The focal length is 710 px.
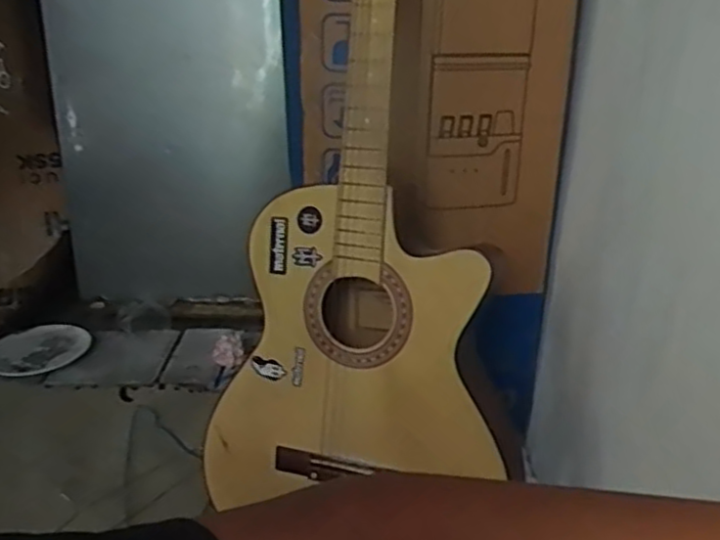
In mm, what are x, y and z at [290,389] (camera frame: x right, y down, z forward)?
(-83, 143, 844)

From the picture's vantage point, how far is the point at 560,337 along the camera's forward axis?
102.8 cm

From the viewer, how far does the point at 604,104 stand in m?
0.873

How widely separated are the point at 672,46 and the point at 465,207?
0.402m

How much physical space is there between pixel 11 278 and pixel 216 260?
0.439 m

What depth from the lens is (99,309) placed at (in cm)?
158.1

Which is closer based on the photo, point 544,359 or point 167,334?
point 544,359

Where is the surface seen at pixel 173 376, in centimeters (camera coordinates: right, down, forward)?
(-35.8, 20.4, 135.4)

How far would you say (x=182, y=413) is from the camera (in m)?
1.217

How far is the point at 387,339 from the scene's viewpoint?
2.613 feet

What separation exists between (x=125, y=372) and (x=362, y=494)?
42.03 inches

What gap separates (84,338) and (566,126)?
99.9cm

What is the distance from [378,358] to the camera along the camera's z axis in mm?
802

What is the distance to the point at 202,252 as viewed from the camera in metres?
1.630

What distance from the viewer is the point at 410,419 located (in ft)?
2.472

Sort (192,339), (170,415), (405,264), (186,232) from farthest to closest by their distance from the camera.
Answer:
(186,232) → (192,339) → (170,415) → (405,264)

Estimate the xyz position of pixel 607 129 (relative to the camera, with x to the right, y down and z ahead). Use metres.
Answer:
(0.290, -0.164, 0.842)

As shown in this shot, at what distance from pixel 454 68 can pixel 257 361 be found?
456mm

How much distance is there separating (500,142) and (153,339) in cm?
85.6

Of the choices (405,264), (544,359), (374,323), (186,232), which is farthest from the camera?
(186,232)

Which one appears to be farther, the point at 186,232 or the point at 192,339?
the point at 186,232

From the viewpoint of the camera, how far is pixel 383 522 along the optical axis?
1.157 ft
